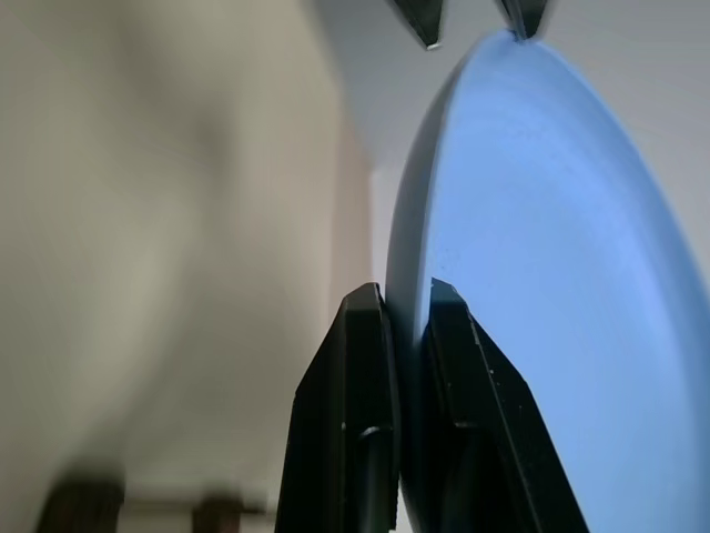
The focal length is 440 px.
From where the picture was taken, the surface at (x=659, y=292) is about 205 mm away.
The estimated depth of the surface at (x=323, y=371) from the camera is 68 mm.
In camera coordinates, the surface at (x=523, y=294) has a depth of 139 mm.
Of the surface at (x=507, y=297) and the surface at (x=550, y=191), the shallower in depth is the surface at (x=507, y=297).
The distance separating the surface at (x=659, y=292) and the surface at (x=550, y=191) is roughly 89 mm.
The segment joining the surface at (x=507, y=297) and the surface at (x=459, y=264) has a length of 22 mm.
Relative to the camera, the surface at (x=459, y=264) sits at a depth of 122 mm.
